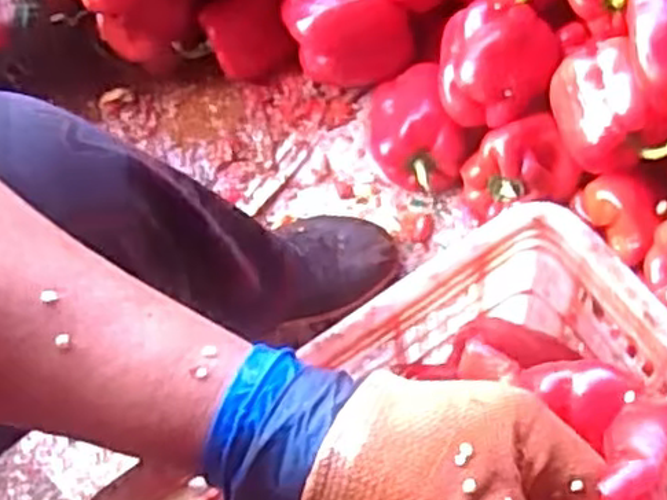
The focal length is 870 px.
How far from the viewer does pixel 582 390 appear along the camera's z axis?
316mm

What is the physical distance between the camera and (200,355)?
29.9cm

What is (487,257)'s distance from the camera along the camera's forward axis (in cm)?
53.9

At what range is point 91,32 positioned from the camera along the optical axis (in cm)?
87.9

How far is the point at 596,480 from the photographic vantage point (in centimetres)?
27.7

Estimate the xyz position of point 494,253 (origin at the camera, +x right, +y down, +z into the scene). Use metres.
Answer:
(0.102, 0.002, 0.540)

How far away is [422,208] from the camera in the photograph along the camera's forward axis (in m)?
0.845

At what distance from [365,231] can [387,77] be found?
0.152 metres

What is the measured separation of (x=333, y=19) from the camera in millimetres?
823

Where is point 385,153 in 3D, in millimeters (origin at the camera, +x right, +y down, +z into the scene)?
(52, -90, 830)

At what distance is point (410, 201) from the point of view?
0.849 meters

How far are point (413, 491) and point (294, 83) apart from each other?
0.691m

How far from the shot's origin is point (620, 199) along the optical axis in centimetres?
73.5

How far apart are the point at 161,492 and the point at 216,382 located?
0.253 meters

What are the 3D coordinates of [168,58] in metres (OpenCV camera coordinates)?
(-0.157, -0.186, 0.909)
